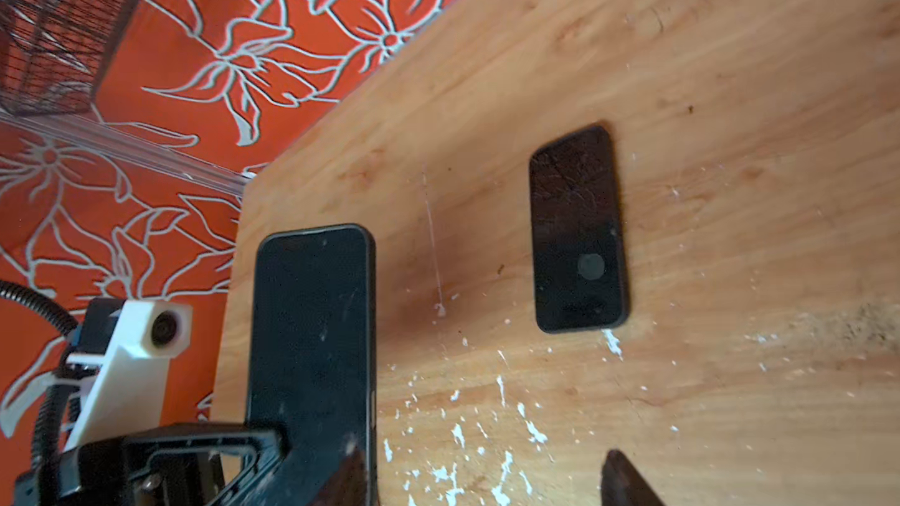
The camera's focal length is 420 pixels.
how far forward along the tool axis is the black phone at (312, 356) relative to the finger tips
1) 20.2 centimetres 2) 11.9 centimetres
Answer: 2
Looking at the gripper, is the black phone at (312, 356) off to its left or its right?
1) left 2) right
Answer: 1
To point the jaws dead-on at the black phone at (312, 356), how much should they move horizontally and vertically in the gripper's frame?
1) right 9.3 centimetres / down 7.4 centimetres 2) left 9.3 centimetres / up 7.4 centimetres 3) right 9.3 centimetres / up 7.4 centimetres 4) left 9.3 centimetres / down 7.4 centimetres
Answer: 4
